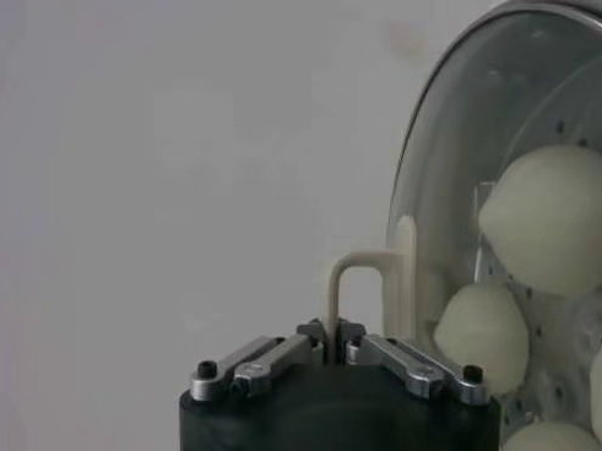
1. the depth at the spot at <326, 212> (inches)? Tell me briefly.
The spot at <326, 212> lies at roughly 20.6 inches from the camera.
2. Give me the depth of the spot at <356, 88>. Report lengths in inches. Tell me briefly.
From the viewpoint of this photo, the spot at <356, 88> is 21.0 inches away.
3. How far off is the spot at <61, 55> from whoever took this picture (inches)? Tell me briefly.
The depth of the spot at <61, 55> is 21.3 inches.
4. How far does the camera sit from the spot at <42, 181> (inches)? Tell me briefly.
From where the picture was taken, the spot at <42, 181> is about 21.0 inches away.
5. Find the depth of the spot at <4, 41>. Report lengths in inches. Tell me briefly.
Relative to the camera, the spot at <4, 41> sits at a depth of 21.3 inches.
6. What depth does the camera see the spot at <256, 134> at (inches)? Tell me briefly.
The spot at <256, 134> is at a depth of 20.7 inches.
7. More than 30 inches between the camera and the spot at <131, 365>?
Nope
